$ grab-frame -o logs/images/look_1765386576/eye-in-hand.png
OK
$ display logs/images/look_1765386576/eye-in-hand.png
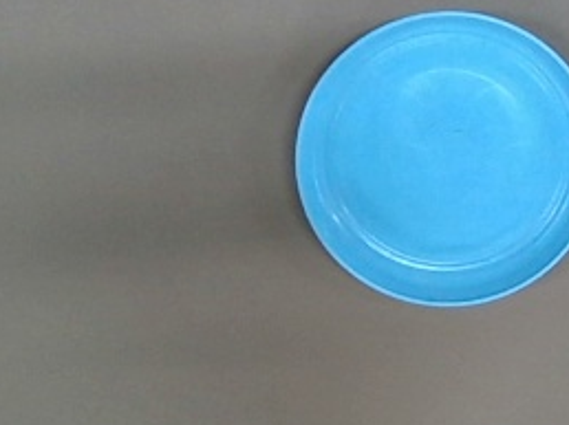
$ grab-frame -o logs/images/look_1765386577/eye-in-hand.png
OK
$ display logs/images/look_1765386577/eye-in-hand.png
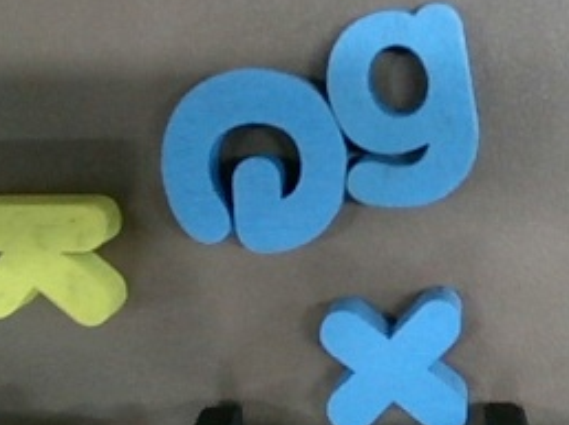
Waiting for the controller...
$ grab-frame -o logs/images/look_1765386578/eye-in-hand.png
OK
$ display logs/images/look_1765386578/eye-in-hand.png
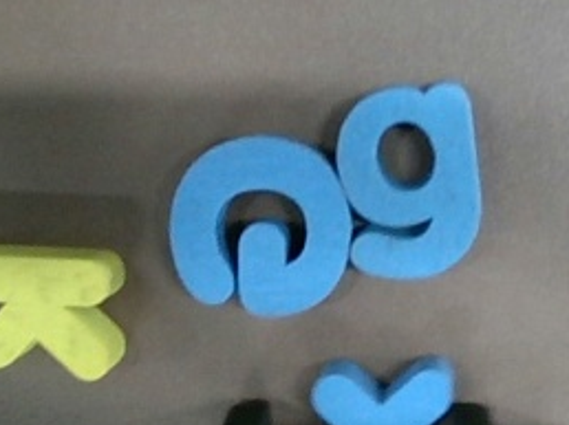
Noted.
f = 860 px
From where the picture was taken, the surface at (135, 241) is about 0.163 m away.
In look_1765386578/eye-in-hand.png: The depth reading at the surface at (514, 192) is 0.148 m.
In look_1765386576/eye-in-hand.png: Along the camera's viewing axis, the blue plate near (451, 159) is 0.557 m out.
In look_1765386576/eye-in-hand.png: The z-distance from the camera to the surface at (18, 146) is 0.608 m.
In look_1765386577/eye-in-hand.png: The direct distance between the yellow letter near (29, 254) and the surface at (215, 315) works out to 0.034 m.
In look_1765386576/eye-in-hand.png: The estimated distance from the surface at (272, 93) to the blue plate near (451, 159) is 0.126 m.
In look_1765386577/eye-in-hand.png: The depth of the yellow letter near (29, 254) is 0.157 m.
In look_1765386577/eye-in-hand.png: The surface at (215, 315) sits 0.161 m from the camera.
